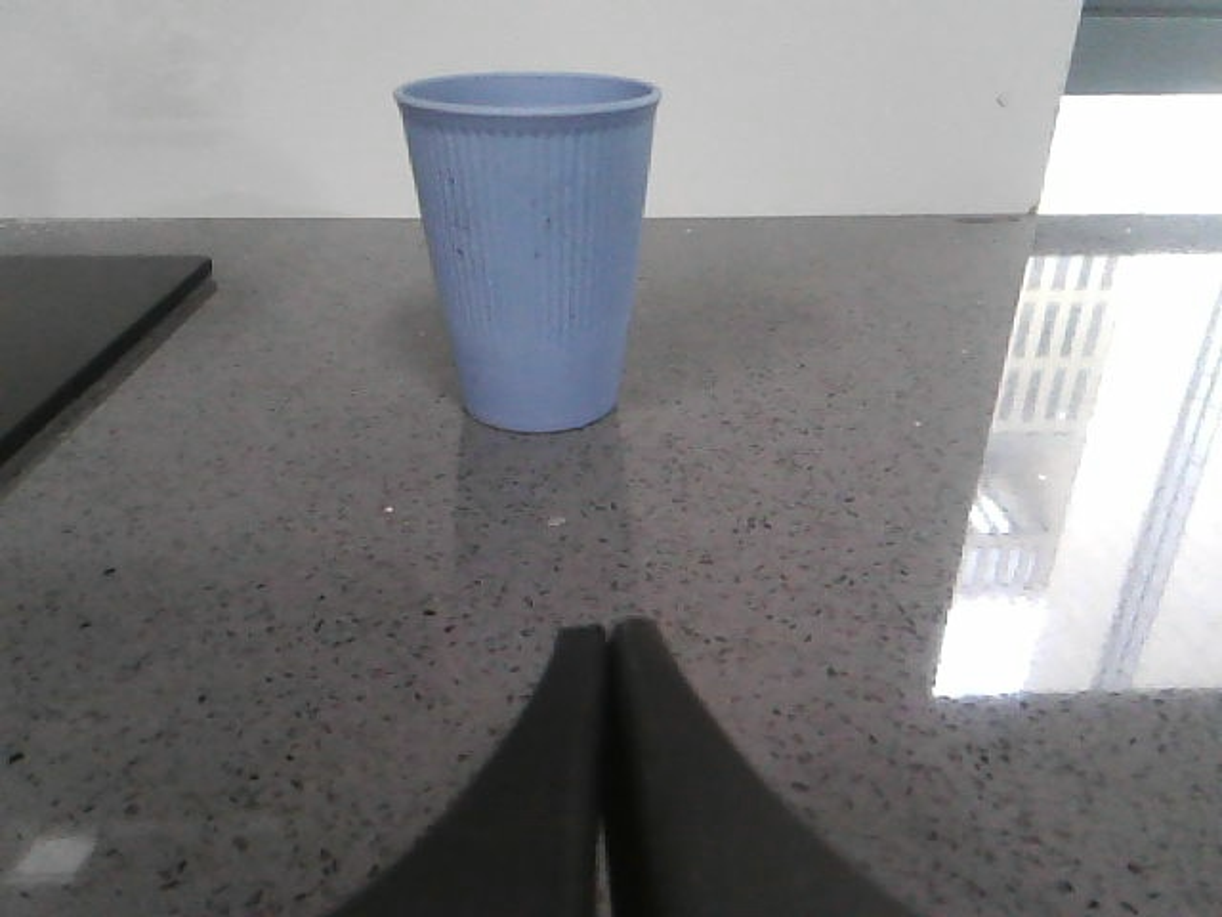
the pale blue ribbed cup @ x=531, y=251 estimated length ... 12.7 cm
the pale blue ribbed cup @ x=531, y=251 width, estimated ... 6.7 cm
